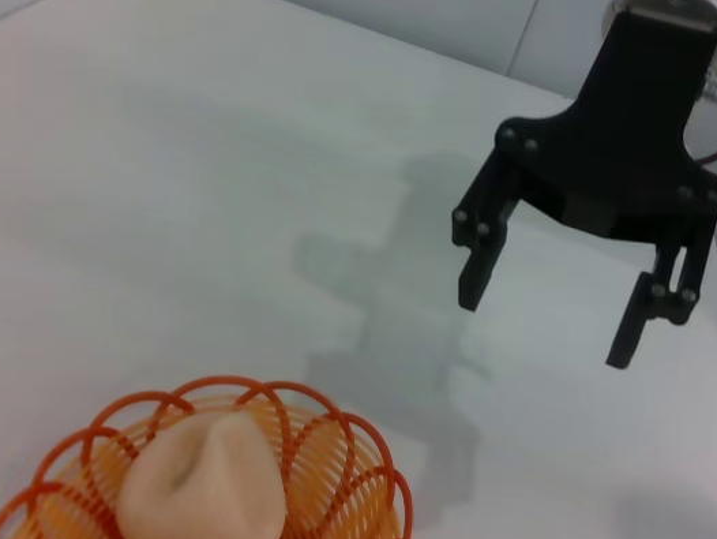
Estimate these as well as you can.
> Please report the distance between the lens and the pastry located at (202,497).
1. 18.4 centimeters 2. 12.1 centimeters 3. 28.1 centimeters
3.
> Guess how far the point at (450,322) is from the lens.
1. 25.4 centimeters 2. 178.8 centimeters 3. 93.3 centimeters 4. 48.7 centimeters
4.
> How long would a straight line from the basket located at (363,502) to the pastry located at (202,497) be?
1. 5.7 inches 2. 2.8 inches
2.
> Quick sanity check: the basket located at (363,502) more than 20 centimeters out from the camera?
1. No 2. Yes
2.
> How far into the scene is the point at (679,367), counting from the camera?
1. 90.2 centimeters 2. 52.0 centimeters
2.
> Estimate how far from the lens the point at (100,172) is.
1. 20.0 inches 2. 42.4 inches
1.
